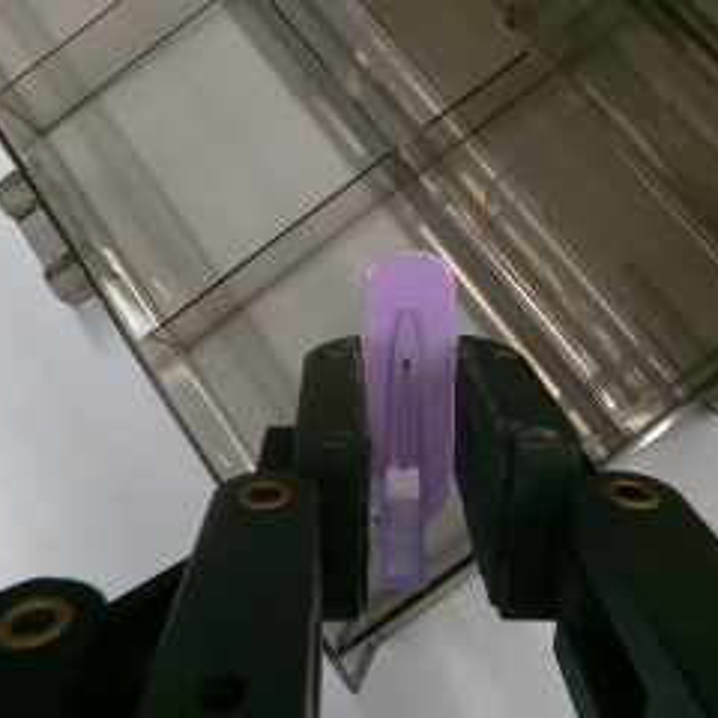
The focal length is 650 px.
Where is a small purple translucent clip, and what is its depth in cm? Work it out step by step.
Location: (408, 291)
Edges: (409, 252), (409, 587)
Apparent size = 587 - 252 = 335 px
Physical size ≈ 4.7 cm
Distance = focal length · physical size / apparent size = 650 · 4.7 / 335 = 9.1 cm
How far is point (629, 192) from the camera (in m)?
0.145
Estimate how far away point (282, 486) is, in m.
0.072
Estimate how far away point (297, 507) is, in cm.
6.9
